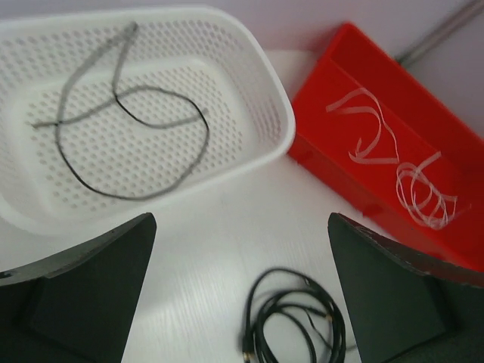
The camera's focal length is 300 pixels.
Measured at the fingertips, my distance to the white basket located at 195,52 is 0.395 meters.
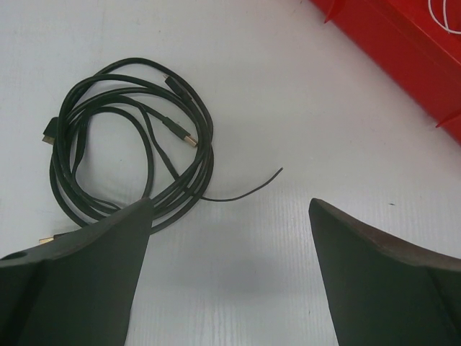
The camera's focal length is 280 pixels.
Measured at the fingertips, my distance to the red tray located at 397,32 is 0.206 meters.
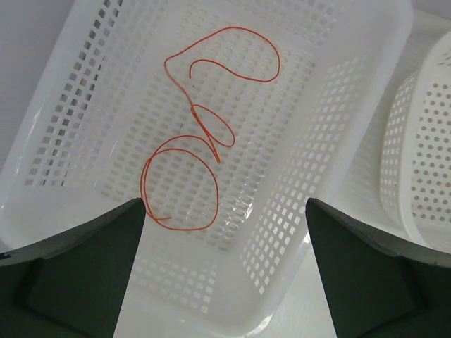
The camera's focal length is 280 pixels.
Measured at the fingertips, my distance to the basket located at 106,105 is 0.238 meters.
